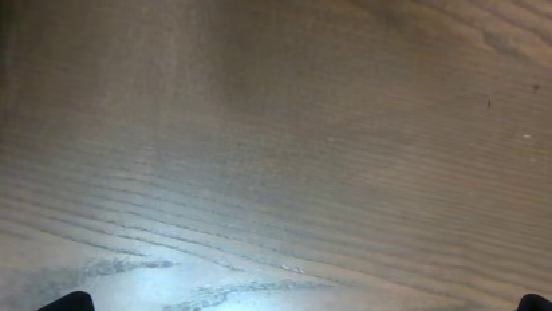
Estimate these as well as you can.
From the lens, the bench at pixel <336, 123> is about 0.29 m away.
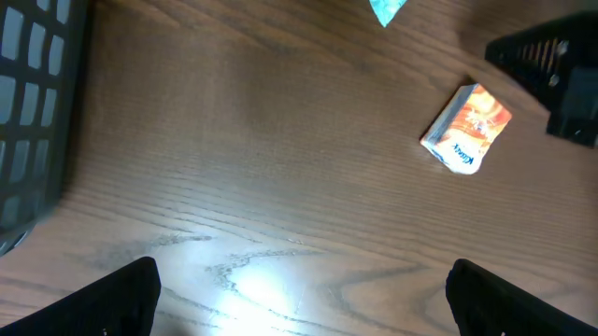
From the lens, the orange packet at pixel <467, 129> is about 0.28 m away.
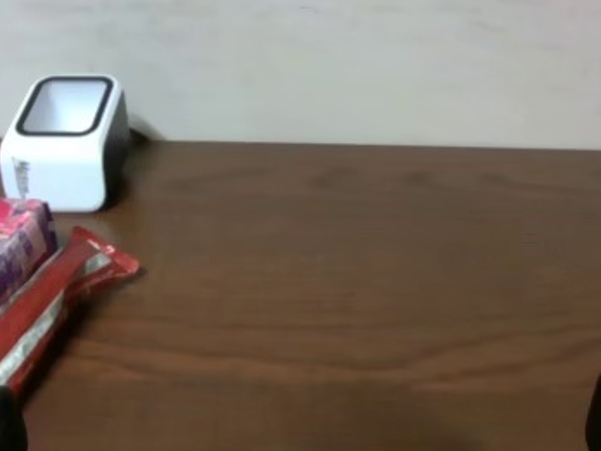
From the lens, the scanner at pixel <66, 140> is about 0.45 m away.
